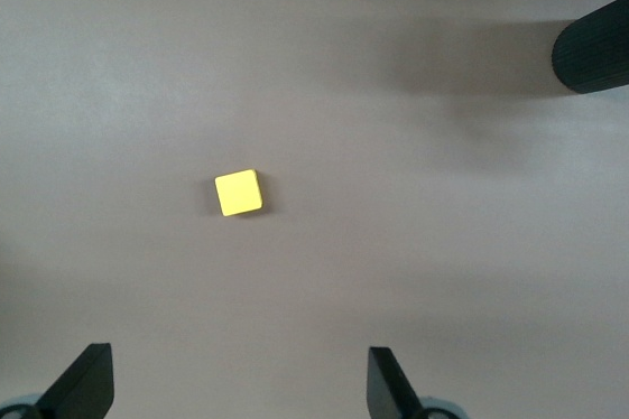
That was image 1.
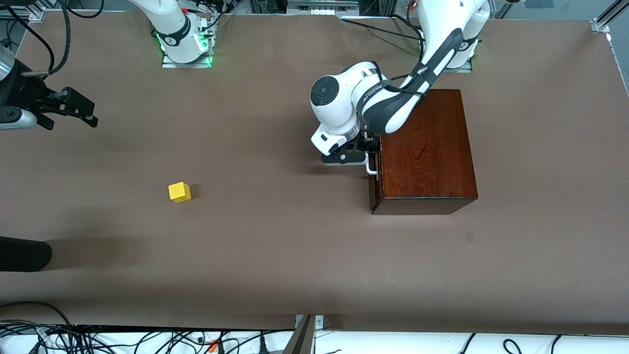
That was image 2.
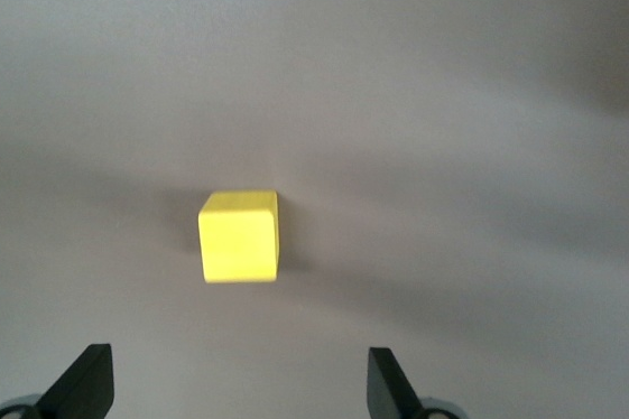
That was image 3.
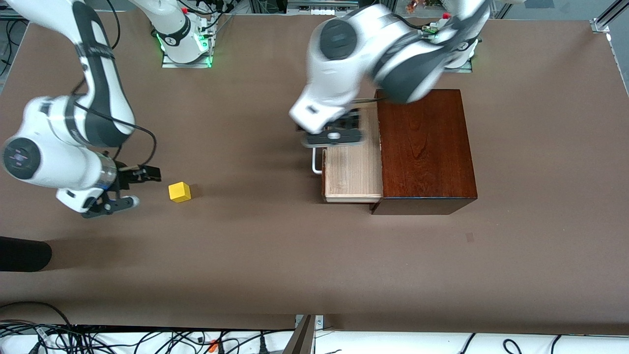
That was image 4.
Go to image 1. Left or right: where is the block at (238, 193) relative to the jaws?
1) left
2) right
1) left
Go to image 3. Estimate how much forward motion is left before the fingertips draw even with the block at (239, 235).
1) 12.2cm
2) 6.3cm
1) 12.2cm
